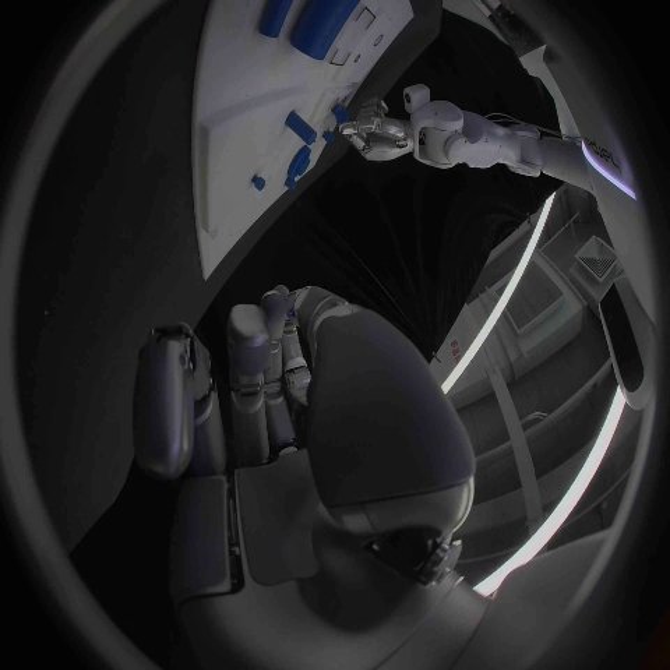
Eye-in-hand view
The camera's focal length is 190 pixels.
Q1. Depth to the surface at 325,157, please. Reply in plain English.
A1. Measured from the camera, the surface at 325,157 is 492 mm away.

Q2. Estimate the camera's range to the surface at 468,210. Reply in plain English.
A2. Relative to the camera, the surface at 468,210 sits at a depth of 850 mm.

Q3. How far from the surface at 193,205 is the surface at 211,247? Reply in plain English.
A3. From the surface at 211,247 to the surface at 193,205 it is 82 mm.

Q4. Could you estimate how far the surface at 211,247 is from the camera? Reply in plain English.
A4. The range from the camera to the surface at 211,247 is 219 mm.

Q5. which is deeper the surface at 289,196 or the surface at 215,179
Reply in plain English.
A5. Given the surface at 289,196 and the surface at 215,179, the farther one from the lens is the surface at 289,196.

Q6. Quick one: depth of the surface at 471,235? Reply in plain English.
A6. The distance between the lens and the surface at 471,235 is 924 mm.

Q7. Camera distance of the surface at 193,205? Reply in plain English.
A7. The z-distance from the camera to the surface at 193,205 is 142 mm.

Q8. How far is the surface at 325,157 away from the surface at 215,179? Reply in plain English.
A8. distance from the surface at 325,157 to the surface at 215,179 is roughly 506 mm

